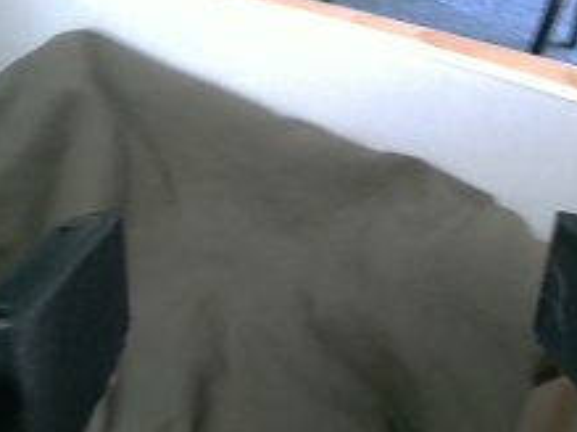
What is the depth value of the garment @ (246, 198) in inches?
8.7 inches.

Camera distance of pixel (425, 106) in inches?
7.4 inches.

If I'm looking through this camera, how far away is the tub @ (457, 104) in inches?
7.1 inches.

I'd like the distance from the camera to pixel (504, 306). I need it in inches.
5.9 inches.

